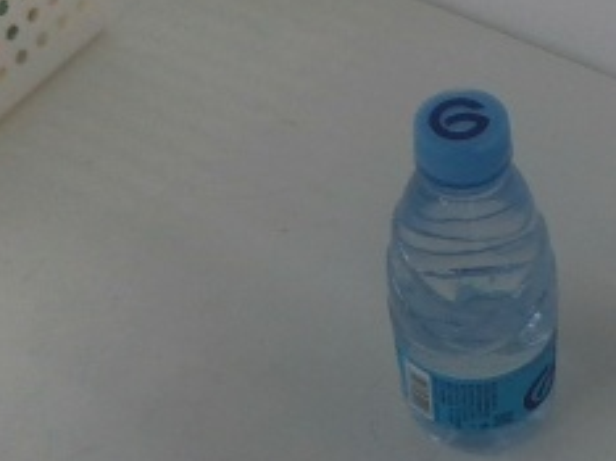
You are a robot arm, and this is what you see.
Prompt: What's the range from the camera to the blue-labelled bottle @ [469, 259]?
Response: 40.4 cm

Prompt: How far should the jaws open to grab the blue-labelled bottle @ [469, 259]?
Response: 6.0 cm

